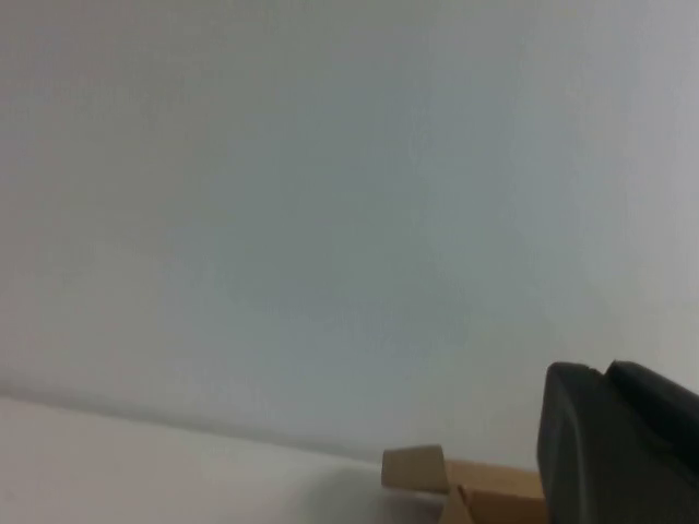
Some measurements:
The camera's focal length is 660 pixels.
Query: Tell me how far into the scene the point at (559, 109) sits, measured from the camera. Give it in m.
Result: Estimated at 0.733 m.
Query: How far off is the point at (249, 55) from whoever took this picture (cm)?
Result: Maybe 70.1 cm.
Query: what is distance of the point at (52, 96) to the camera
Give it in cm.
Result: 70.9 cm from the camera.
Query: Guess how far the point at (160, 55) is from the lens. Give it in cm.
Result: 69.9 cm, roughly.
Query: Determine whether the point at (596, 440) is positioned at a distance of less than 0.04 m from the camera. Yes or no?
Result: no
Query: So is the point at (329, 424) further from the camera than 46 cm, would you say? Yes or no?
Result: yes
